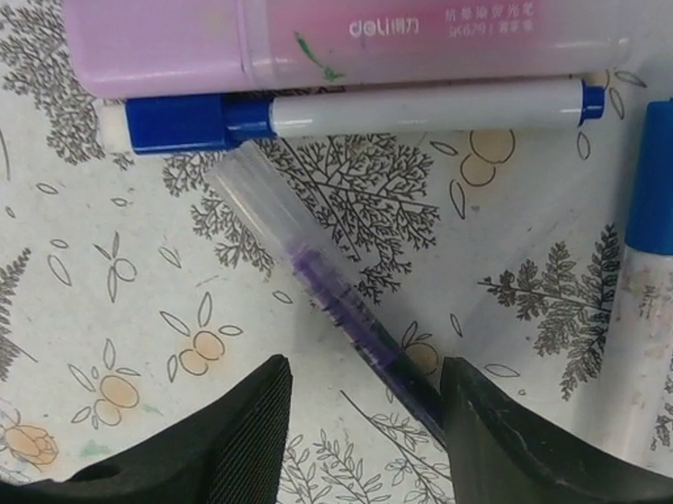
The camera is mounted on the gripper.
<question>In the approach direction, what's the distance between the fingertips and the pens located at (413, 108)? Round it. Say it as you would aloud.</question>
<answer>three centimetres</answer>
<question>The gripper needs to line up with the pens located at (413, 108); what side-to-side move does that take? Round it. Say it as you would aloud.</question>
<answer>right one centimetre</answer>
